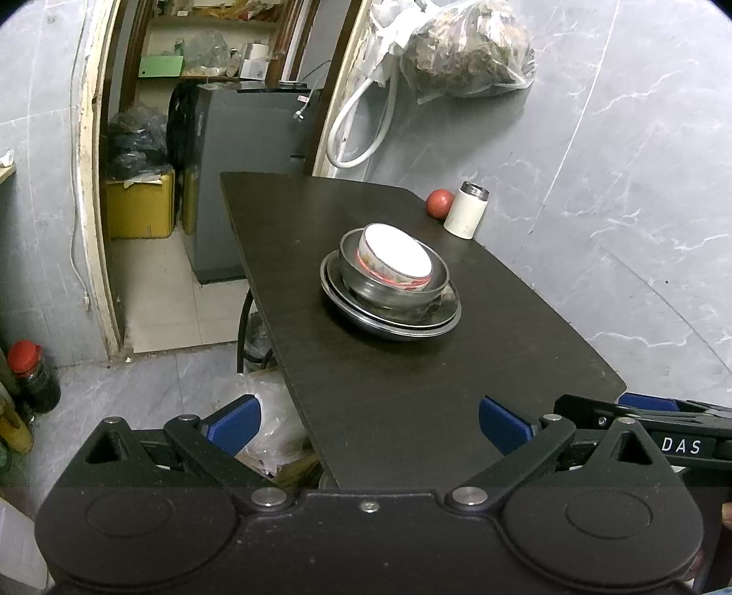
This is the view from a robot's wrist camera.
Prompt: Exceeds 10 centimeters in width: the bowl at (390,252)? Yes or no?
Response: No.

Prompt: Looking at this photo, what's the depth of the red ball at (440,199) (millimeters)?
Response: 686 millimeters.

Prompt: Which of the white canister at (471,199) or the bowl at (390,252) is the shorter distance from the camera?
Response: The bowl.

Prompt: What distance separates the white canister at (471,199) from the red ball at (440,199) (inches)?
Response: 3.1 inches.

